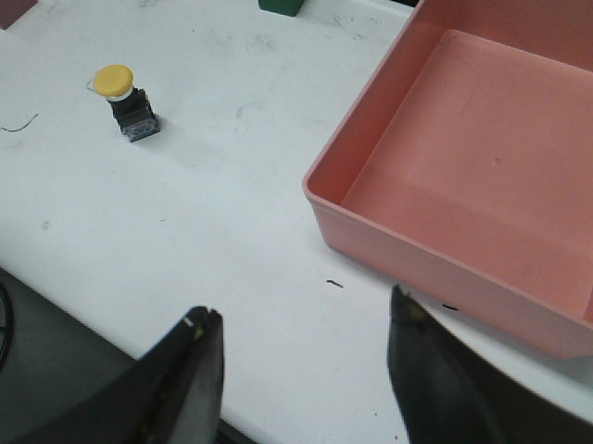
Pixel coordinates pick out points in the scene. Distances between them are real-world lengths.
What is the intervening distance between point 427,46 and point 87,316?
1.379ft

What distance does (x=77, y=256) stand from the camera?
1.416 ft

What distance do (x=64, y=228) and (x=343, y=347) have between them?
28.9 centimetres

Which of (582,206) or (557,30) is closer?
(582,206)

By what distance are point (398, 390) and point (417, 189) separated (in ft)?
1.116

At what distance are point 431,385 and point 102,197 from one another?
0.437 meters

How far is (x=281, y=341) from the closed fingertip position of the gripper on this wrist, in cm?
27.4

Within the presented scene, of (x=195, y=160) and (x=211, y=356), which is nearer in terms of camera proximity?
(x=211, y=356)

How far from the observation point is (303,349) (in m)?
0.375

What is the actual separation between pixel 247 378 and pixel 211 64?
35.2cm

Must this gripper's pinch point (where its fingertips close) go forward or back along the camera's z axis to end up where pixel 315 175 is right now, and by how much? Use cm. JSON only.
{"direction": "forward", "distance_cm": 22.2}

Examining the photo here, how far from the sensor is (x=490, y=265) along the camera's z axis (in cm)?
39.0

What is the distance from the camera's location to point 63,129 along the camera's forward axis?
50.5cm

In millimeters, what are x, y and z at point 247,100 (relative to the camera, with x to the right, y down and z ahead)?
(-50, -122, 503)

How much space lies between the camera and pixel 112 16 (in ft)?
1.918

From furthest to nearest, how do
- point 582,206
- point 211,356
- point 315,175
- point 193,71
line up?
point 193,71 → point 582,206 → point 315,175 → point 211,356

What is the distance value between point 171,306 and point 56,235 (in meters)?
0.142

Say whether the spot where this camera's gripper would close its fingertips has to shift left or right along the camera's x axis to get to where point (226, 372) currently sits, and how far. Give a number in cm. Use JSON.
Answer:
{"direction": "left", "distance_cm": 5.7}

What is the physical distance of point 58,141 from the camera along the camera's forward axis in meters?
0.498

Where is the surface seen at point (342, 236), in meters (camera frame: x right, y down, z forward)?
(0.039, 0.020, 0.364)

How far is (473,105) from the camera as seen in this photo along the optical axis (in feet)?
1.534

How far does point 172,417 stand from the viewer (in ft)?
0.258

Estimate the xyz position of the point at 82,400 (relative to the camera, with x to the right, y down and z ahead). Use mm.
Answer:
(-170, 153, 372)

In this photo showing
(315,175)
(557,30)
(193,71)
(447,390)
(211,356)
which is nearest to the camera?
(447,390)

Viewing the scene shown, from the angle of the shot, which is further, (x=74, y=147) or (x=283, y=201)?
(x=74, y=147)

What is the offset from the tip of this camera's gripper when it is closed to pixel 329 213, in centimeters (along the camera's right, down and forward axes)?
(2.3, -3.1, 21.6)

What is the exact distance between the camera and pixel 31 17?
0.598 m
